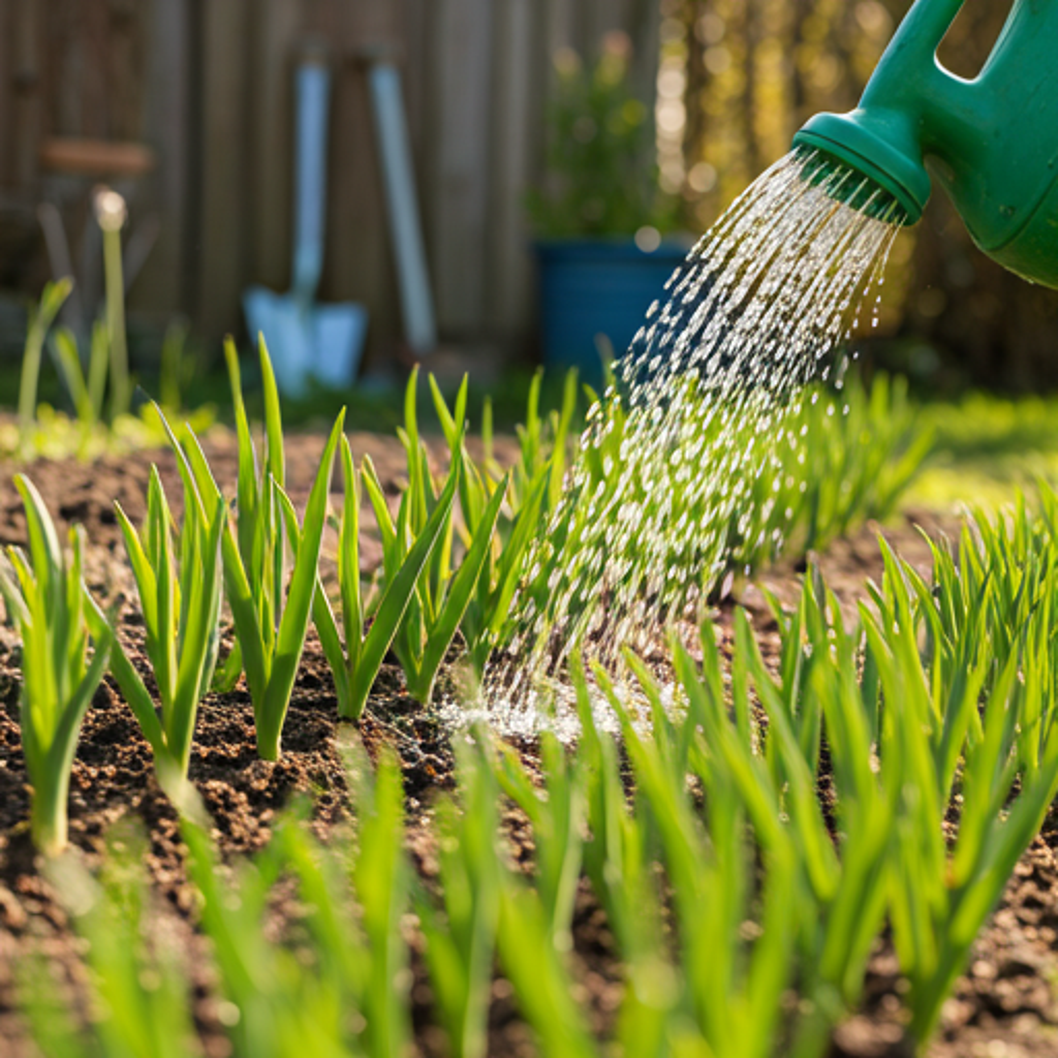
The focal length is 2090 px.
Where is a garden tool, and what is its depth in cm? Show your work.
Pixel: (296, 308)
Endpoints: (304, 391), (313, 48)
Span in pixels = √((313 − 304)² + (391 − 48)²) = 343 px
Actual span ≈ 80.4 cm
Depth = focal length × actual span ÷ span in pixels = 2090 × 80.4 ÷ 343 = 489.9 cm
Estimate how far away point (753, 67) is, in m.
5.932
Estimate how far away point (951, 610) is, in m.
2.615
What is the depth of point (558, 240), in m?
4.997
